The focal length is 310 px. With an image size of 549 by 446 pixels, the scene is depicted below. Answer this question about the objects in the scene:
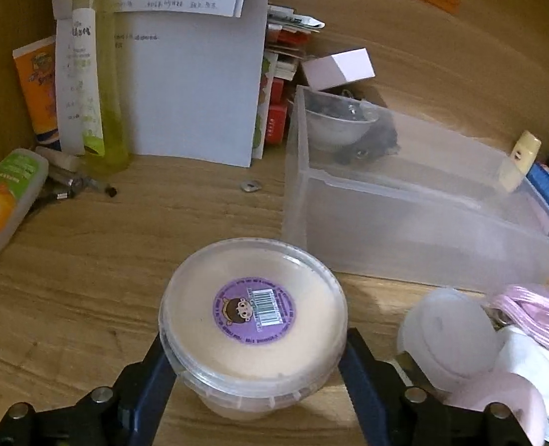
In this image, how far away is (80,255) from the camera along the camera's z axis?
184 millimetres

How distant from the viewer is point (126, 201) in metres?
0.233

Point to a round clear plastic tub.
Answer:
[254, 328]

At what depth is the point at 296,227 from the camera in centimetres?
17.4

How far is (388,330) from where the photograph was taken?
0.579 feet

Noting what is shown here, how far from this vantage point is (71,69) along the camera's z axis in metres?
0.221

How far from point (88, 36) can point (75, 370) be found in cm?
23.5

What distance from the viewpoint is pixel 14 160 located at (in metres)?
0.195

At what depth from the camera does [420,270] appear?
20.0 cm

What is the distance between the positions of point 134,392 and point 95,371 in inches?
3.43

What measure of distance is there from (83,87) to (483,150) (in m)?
0.405

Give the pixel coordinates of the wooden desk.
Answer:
(59, 293)

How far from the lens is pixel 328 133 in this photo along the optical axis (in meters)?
0.297

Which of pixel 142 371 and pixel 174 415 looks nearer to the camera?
pixel 142 371

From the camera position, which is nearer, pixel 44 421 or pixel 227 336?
pixel 44 421

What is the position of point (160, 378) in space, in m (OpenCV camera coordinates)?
(-0.035, 0.048, 0.082)

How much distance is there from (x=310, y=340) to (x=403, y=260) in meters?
0.123

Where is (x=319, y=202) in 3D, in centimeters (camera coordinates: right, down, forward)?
(2.3, -1.1, 15.9)

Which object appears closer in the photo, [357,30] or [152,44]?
[152,44]
